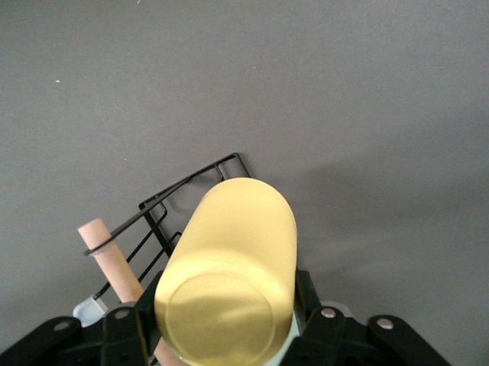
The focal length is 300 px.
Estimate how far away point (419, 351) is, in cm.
9.0
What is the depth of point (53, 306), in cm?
40.1
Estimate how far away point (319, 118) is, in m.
0.311
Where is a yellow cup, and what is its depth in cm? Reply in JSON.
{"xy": [225, 295], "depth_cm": 11.3}
